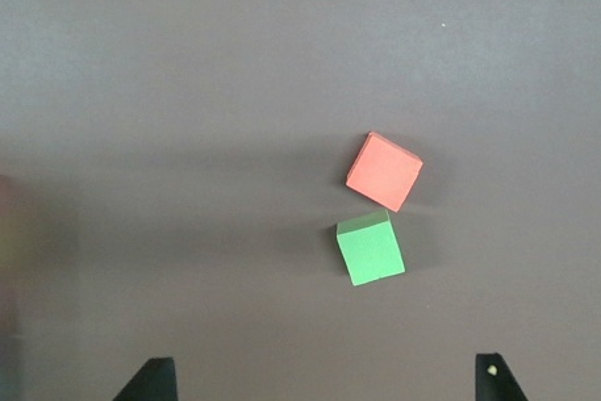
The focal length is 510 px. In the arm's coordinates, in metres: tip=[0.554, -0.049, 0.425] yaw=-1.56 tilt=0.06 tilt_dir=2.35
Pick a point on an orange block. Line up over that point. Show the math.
Orange block: pixel (385, 168)
Where the gripper would land: (362, 178)
Gap right in the image: about 0.025 m
Gap up in the image: about 0.011 m
Image right, in the arm's axes = (cos(yaw), sin(yaw)) = (cos(-1.56), sin(-1.56)) = (0.011, -1.000)
Image up, in the arm's axes = (-sin(yaw), cos(yaw)) = (1.000, 0.011)
Move = gap right * image right + gap up * image up = 0.025 * (0.011, -1.000) + 0.011 * (1.000, 0.011) = (0.011, -0.025) m
Target = tip + move = (0.554, -0.049) + (0.011, -0.025) = (0.565, -0.074) m
Length of the move = sqrt(0.011^2 + (-0.025)^2) = 0.027 m
Lined up to begin with (within 0.02 m)? 0.027 >= 0.02, so no
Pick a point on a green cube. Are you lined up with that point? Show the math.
Green cube: pixel (367, 241)
Where the gripper would land: (362, 178)
Gap right in the image: about 0.005 m
Gap up in the image: about -0.067 m
Image right, in the arm's axes = (cos(yaw), sin(yaw)) = (cos(-1.56), sin(-1.56)) = (0.011, -1.000)
Image up, in the arm's axes = (-sin(yaw), cos(yaw)) = (1.000, 0.011)
Move = gap right * image right + gap up * image up = 0.005 * (0.011, -1.000) + (-0.067) * (1.000, 0.011) = (-0.067, -0.006) m
Target = tip + move = (0.554, -0.049) + (-0.067, -0.006) = (0.487, -0.055) m
Length of the move = sqrt((-0.067)^2 + (-0.006)^2) = 0.067 m
Lined up (within 0.02 m)? 0.067 >= 0.02, so no
